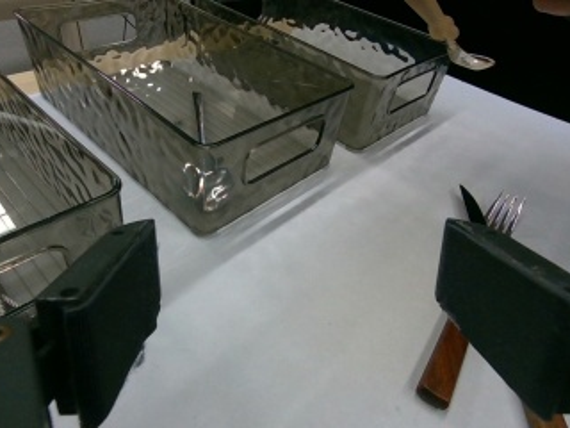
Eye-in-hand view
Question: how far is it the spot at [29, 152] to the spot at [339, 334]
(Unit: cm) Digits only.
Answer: 25.3

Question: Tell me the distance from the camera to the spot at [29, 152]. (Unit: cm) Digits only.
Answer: 27.5

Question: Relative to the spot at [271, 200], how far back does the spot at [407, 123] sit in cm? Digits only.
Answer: 11.9

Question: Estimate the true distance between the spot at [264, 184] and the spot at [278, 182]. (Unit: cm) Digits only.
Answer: 1.9

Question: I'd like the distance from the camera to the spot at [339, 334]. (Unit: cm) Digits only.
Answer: 22.9

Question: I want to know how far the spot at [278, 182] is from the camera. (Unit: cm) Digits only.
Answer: 29.8

